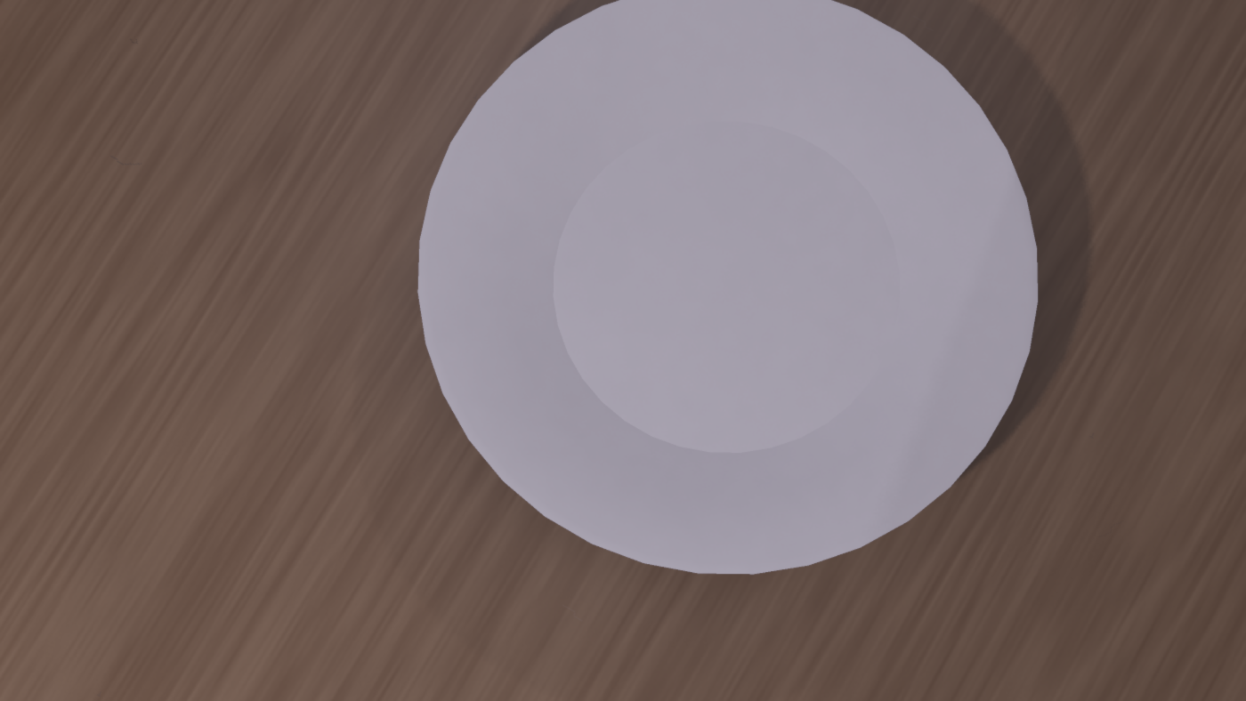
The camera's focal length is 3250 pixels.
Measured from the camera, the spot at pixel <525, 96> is 98.8 cm away.
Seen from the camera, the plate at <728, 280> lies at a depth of 98.5 cm.
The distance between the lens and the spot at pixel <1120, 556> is 96.5 cm.
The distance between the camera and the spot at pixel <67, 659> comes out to 95.8 cm.
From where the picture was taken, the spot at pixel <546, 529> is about 96.8 cm away.
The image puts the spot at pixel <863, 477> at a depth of 95.9 cm.
